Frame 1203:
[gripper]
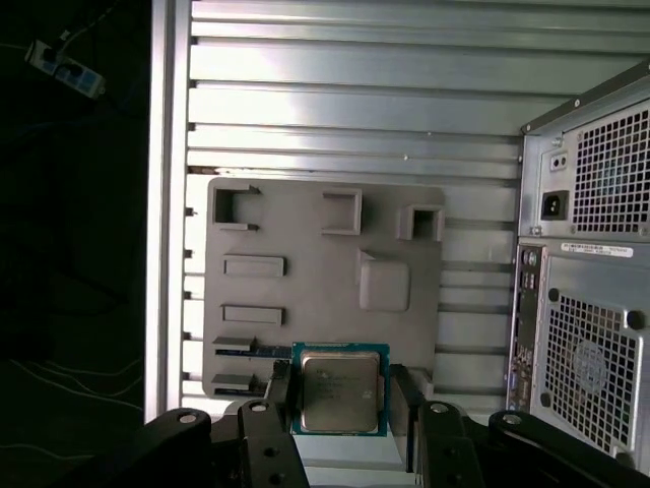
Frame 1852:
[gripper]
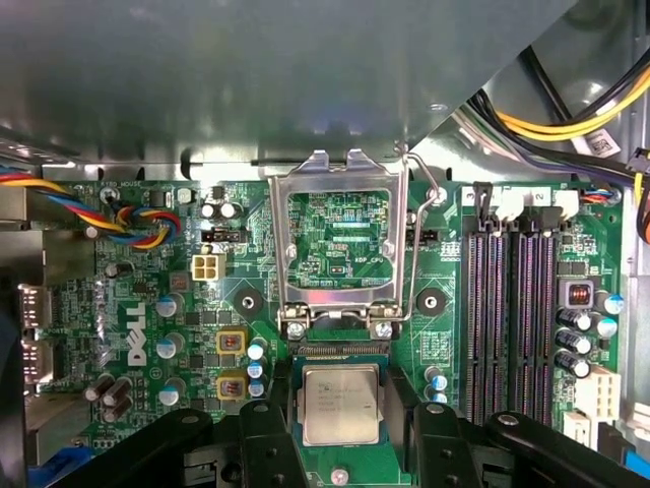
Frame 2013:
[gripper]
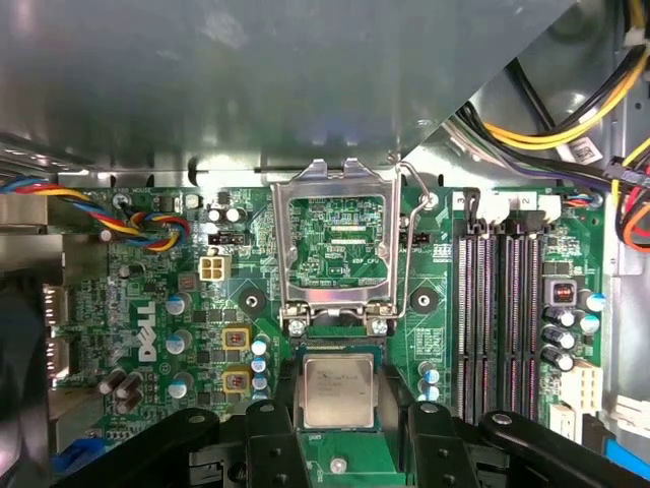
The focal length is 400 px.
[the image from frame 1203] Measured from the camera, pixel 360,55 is 15 in away.
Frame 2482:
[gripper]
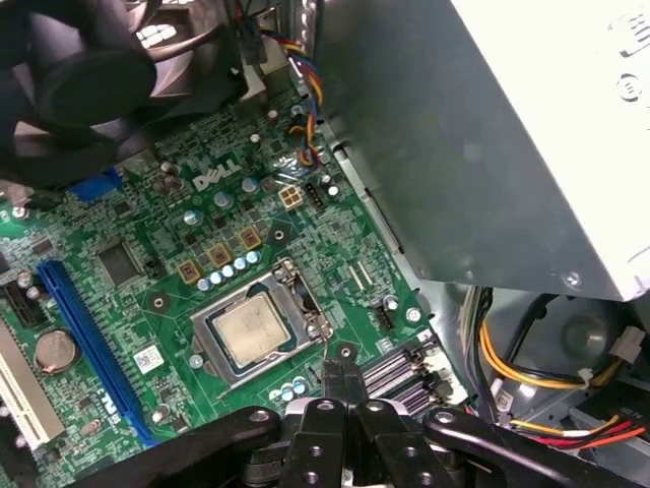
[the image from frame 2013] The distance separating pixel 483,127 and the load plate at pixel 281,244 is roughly 4 in.
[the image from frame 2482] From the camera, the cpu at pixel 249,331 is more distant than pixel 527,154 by 5 in.
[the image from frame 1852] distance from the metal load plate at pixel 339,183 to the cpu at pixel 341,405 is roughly 3 in
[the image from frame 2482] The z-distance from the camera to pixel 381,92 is 6 in.
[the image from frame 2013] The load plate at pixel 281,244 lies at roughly 6 in from the camera.
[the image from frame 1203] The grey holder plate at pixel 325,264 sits 15 in from the camera.
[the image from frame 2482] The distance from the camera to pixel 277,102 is 9 in.
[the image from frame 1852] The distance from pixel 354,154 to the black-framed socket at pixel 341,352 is 3 in.
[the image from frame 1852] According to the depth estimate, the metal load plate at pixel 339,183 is 6 in from the camera.
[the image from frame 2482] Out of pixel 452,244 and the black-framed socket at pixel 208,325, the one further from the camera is the black-framed socket at pixel 208,325.
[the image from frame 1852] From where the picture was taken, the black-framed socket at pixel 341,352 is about 6 in away.
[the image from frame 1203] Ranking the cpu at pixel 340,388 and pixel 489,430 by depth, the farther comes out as the cpu at pixel 340,388.
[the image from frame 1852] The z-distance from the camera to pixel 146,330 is 7 in.
